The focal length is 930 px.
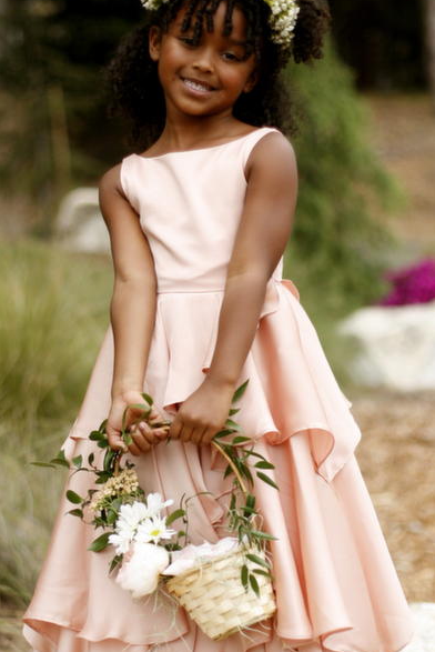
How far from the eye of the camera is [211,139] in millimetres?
2080

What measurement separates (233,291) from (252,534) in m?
0.48

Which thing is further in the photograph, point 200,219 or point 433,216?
point 433,216

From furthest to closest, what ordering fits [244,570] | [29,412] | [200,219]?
[29,412] → [200,219] → [244,570]

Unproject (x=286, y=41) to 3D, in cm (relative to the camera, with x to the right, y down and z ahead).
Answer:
(16, -65, 217)

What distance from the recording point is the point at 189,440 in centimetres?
183

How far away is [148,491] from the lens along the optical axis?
1.95m

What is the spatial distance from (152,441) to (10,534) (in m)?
1.56

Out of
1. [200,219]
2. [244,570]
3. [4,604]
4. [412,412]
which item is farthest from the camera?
[412,412]

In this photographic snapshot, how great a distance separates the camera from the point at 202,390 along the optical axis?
5.96 ft

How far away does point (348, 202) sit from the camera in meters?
8.16

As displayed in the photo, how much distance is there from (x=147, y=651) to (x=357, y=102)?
7.10 meters

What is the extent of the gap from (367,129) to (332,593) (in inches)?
301

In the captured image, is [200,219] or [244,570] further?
[200,219]

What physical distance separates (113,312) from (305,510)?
1.90 feet

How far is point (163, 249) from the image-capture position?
6.63 ft

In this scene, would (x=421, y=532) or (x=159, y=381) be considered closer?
(x=159, y=381)

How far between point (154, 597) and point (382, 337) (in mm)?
4340

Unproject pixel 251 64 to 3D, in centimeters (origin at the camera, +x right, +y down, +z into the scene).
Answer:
(7, -57, 208)

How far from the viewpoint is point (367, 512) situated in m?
1.98

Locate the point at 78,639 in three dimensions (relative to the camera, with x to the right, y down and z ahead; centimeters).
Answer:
(-31, 69, 200)

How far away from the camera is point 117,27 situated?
1131 centimetres

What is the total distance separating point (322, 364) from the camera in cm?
201
